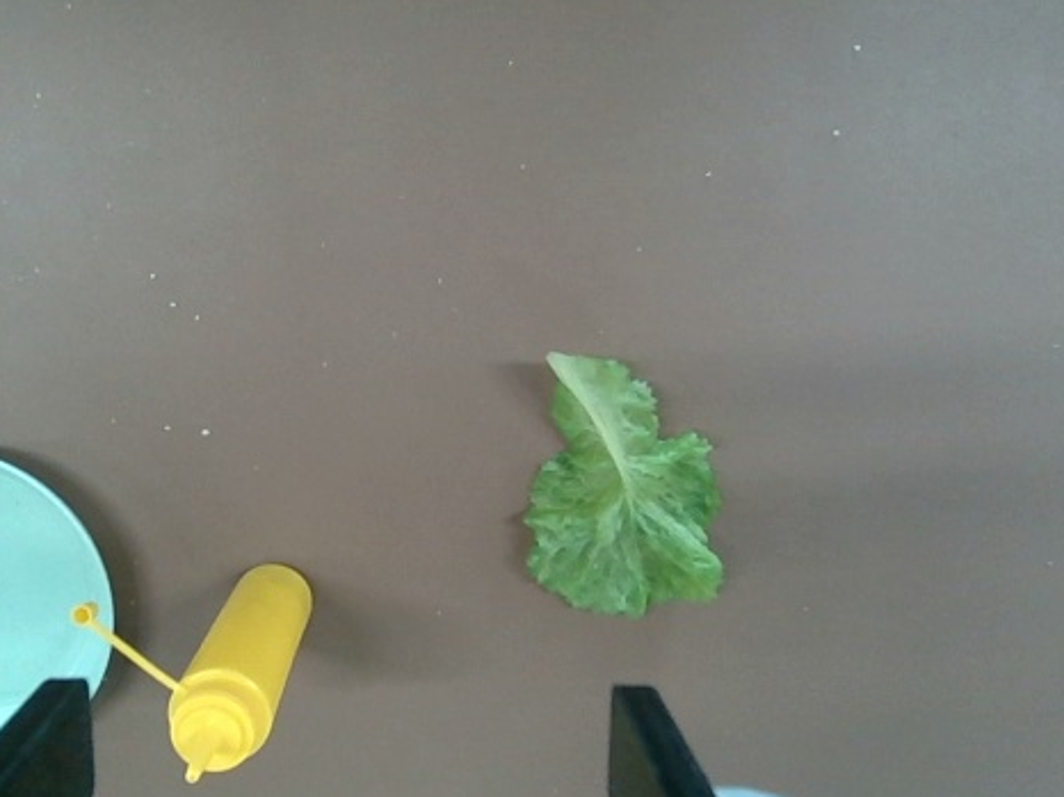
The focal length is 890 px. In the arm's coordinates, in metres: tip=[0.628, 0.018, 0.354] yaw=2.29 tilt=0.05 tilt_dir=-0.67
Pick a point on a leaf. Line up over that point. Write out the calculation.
Leaf: at (626, 503)
Where the gripper would land: (420, 409)
Error right in the picture ≈ 0.117 m
Error up in the picture ≈ -0.052 m
Picture right, in the arm's axes = (cos(yaw), sin(yaw)) = (cos(2.29), sin(2.29)) = (-0.659, 0.752)
Picture up, in the arm's axes = (-sin(yaw), cos(yaw)) = (-0.752, -0.659)
Move = error right × picture right + error up × picture up = 0.117 × (-0.659, 0.752) + (-0.052) × (-0.752, -0.659) = (-0.038, 0.122) m
Target = tip + move = (0.628, 0.018) + (-0.038, 0.122) = (0.590, 0.140) m
Distance to move = √((-0.038)² + 0.122²) = 0.128 m
Already lined up (within 0.02 m)? 0.128 ≥ 0.02, so no
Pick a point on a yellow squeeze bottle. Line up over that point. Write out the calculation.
Yellow squeeze bottle: at (224, 697)
Where the gripper would land: (420, 409)
Error right in the picture ≈ -0.084 m
Error up in the picture ≈ -0.106 m
Picture right, in the arm's axes = (cos(yaw), sin(yaw)) = (cos(2.29), sin(2.29)) = (-0.659, 0.752)
Picture up, in the arm's axes = (-sin(yaw), cos(yaw)) = (-0.752, -0.659)
Move = error right × picture right + error up × picture up = -0.084 × (-0.659, 0.752) + (-0.106) × (-0.752, -0.659) = (0.135, 0.007) m
Target = tip + move = (0.628, 0.018) + (0.135, 0.007) = (0.763, 0.025) m
Distance to move = √(0.135² + 0.007²) = 0.135 m
Already lined up (within 0.02 m)? 0.135 ≥ 0.02, so no
